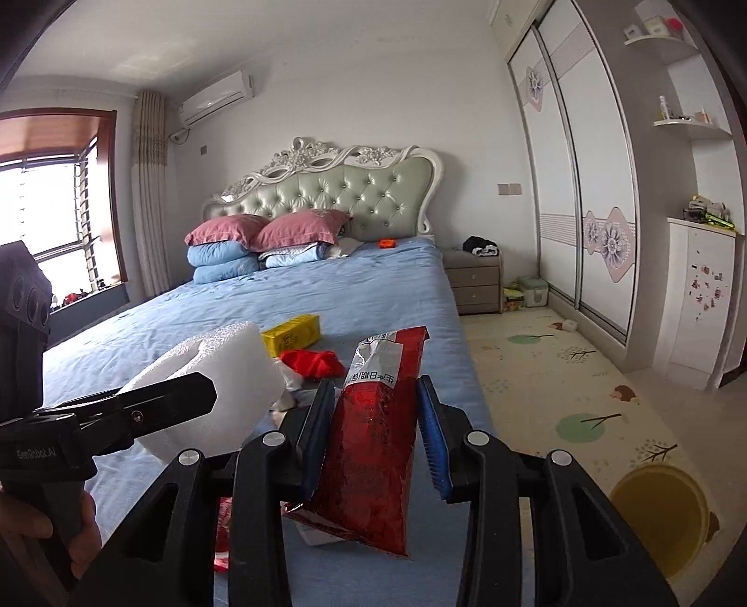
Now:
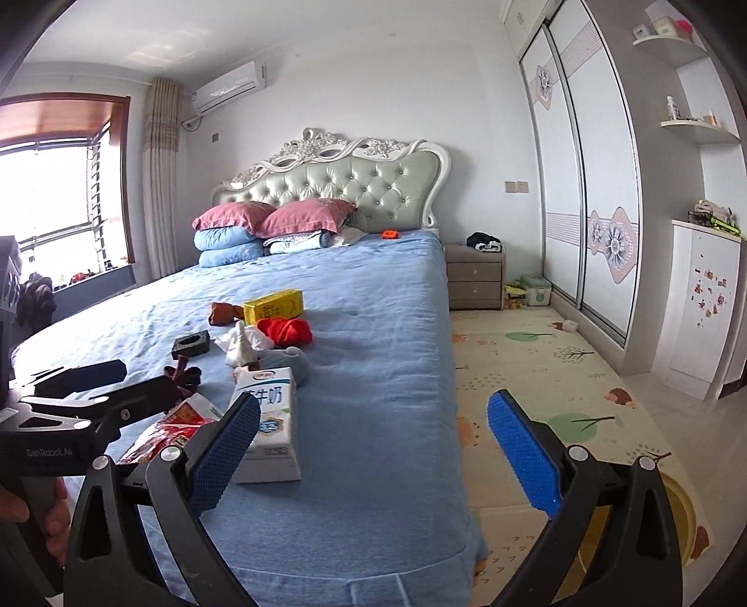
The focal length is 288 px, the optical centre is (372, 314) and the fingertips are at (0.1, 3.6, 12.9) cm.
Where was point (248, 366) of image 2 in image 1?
[287, 412]
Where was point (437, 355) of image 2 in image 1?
[472, 380]
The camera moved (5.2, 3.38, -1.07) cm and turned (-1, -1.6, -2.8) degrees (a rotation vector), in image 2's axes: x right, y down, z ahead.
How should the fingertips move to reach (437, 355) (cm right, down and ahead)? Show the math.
Same point in image 1: (472, 380)
Lens distortion: too large to triangulate
Estimated depth ≈ 36.7 cm
Right of the camera ≈ 8.5 cm
Down from the camera ≈ 5.3 cm
From the fingertips = (right, down, depth) − fingertips = (8.5, 5.3, 36.7) − (0.1, 3.6, 12.9) = (8.4, 1.7, 23.8) cm
Between the fingers? no
